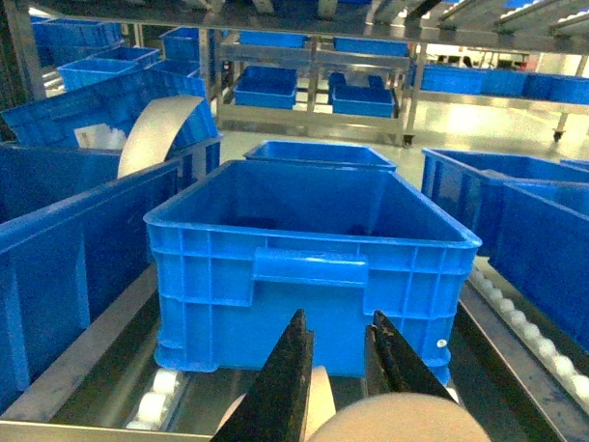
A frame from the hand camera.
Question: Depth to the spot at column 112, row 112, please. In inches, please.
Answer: 32.2 inches

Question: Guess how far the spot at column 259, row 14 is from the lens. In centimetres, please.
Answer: 91.1 centimetres

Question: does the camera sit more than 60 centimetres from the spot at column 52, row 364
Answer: No

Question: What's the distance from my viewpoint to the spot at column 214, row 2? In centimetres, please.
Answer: 87.8 centimetres

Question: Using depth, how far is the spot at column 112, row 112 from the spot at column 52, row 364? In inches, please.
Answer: 23.1 inches

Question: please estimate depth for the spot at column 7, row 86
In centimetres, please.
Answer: 94.0 centimetres

